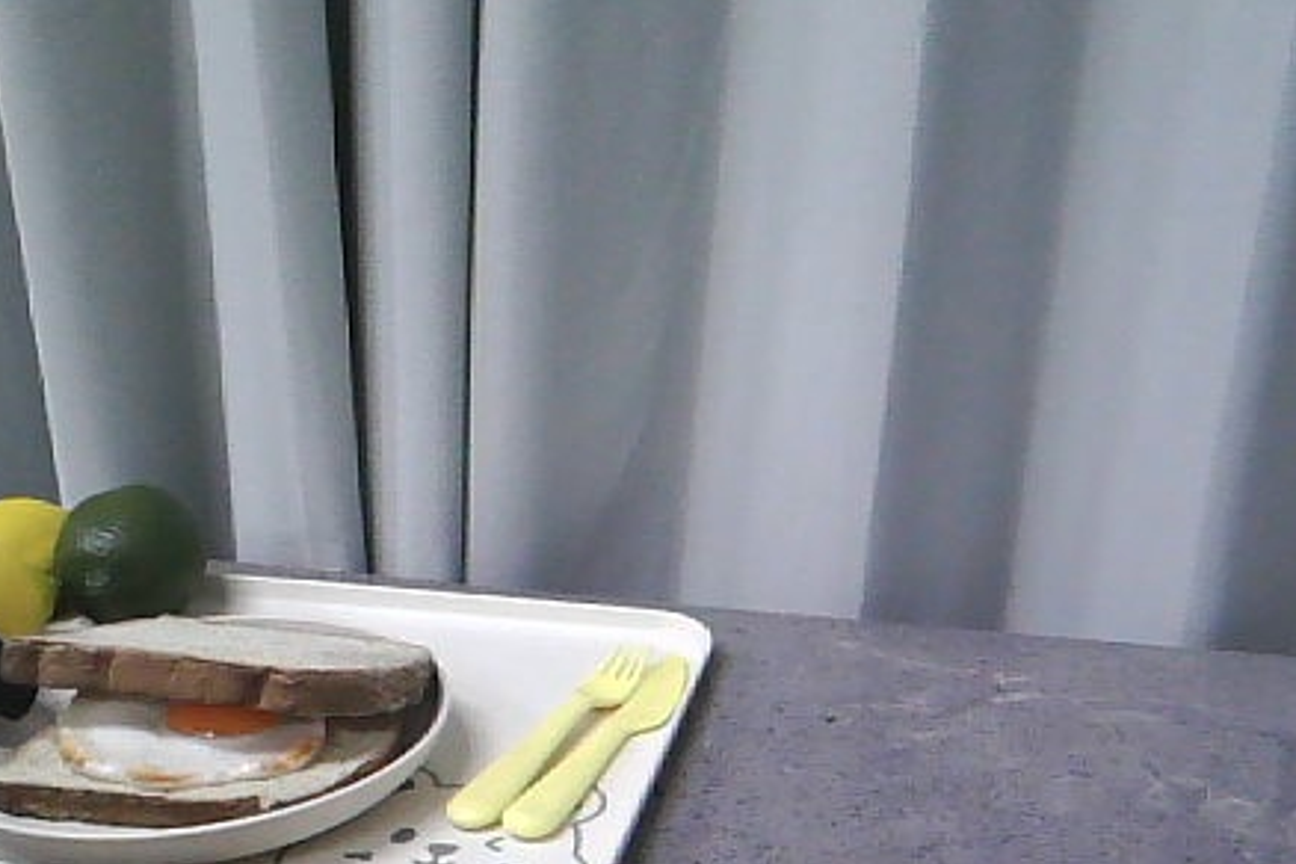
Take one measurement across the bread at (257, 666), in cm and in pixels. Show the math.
Physical size ≈ 15.4 cm
Edges: (9, 641), (427, 683)
Size in the image = √((427 − 9)² + (683 − 641)²) = 420 px
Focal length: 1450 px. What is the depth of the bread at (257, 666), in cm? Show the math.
Depth = focal length × physical size ÷ size in the image = 1450 × 15.4 ÷ 420 = 53.2 cm
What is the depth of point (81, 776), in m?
0.539
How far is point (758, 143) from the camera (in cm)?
72.9
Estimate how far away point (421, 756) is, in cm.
55.7
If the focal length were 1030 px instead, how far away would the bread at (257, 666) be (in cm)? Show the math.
Depth = focal length × physical size ÷ size in the image = 1030 × 15.4 ÷ 420 = 37.8 cm
